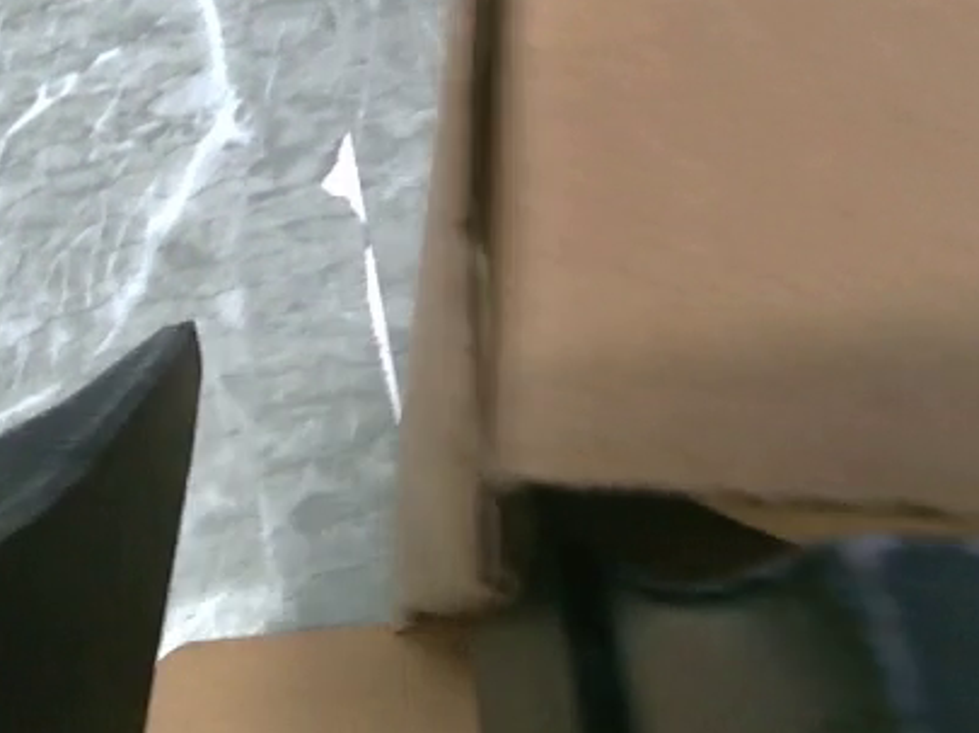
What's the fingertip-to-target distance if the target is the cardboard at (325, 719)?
10.2 centimetres
